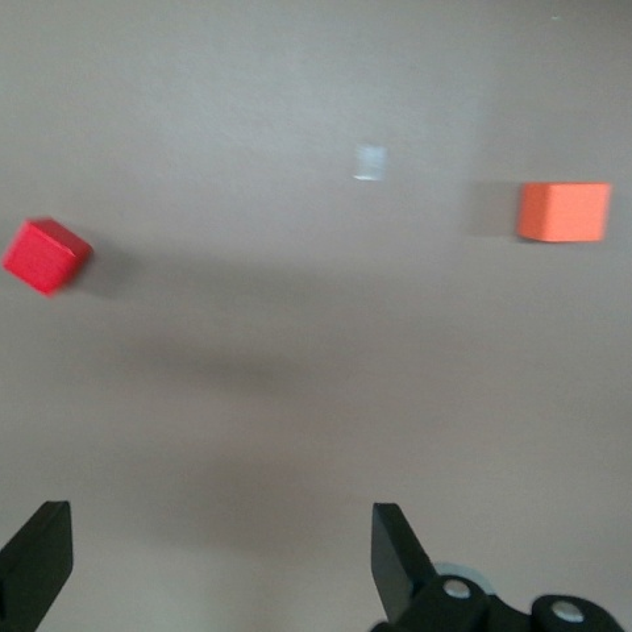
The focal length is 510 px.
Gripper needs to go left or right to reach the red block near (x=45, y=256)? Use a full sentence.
To grasp the red block near (x=45, y=256), the jaws have to slide left.
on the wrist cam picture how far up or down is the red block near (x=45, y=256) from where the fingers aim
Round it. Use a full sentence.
The end-effector-frame vertical offset from the gripper line to the red block near (x=45, y=256) comes out to 0.09 m up.
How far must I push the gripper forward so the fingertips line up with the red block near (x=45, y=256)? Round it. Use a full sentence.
The approach depth from the fingertips to the red block near (x=45, y=256) is about 0.29 m.
